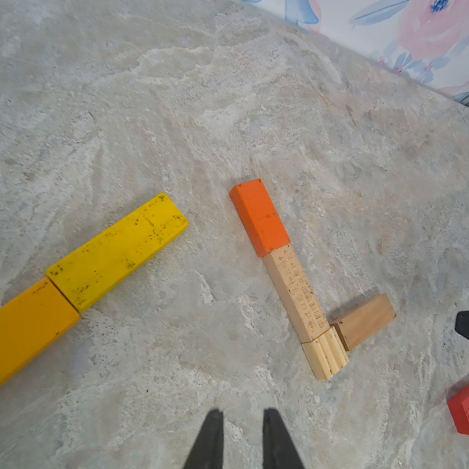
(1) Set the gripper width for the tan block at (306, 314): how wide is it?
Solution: ~3 cm
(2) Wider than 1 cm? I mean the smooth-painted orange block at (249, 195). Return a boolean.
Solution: true
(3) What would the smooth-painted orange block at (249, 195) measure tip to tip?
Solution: ~6 cm
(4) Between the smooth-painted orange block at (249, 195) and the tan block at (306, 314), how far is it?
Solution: ~10 cm
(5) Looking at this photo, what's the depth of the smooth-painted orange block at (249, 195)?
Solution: ~25 cm
